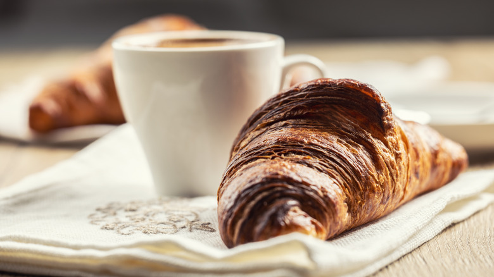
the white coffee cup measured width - 9.1 cm
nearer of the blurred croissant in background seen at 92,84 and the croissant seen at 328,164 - the croissant
